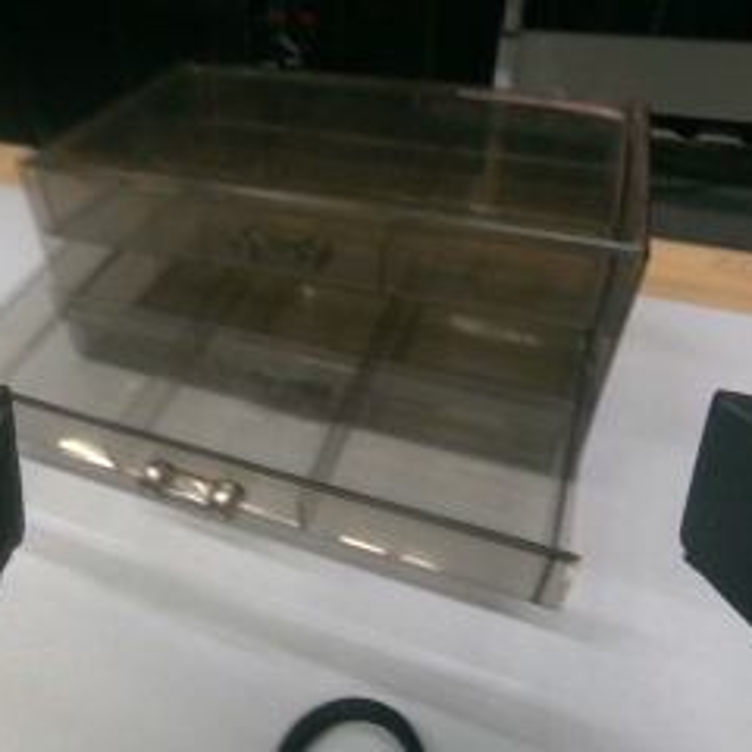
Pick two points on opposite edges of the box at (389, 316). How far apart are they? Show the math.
Actual size ≈ 22.8 cm
Opposite edges: (43, 237), (605, 366)
Size in the image = √((605 - 43)² + (366 - 237)²) = 577 px
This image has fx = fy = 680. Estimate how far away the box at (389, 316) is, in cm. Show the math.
Distance = focal length · actual size / size in the image = 680 · 22.8 / 577 = 26.9 cm
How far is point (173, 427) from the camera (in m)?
0.304
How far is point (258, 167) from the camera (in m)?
0.367
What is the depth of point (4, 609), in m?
0.242
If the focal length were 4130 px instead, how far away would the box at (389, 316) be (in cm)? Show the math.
Distance = focal length · actual size / size in the image = 4130 · 22.8 / 577 = 163.2 cm
